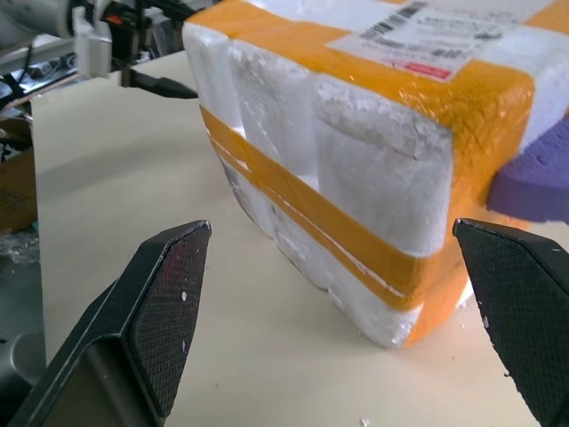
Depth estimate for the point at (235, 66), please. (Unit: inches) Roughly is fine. About 7 in from the camera.
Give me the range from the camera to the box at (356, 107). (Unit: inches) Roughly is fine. It's roughly 5 in from the lens.
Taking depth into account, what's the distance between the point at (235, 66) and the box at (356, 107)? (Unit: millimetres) It's about 93 mm.
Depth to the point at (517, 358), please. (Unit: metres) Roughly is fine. Close to 0.08 m.
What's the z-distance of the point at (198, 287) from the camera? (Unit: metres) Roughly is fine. Roughly 0.10 m.
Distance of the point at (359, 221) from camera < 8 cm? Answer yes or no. No.
